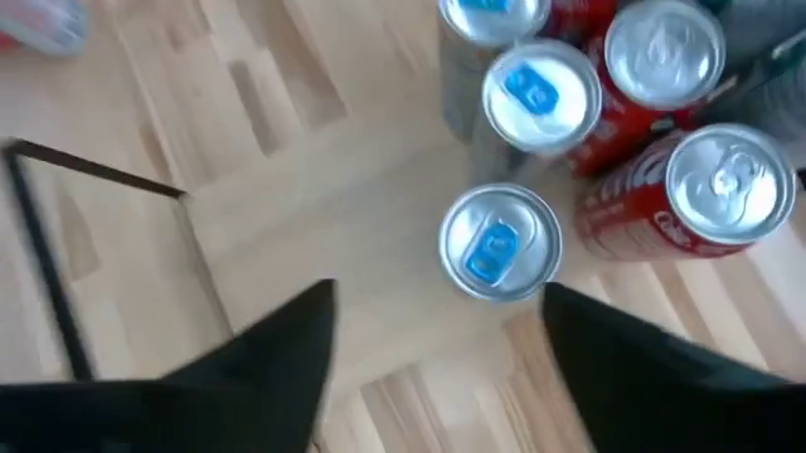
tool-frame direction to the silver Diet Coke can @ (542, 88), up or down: up
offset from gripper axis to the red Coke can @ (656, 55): 4.1in to the right, then 2.5in up
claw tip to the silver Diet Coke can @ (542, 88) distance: 4.6in
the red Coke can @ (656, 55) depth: 7.4in
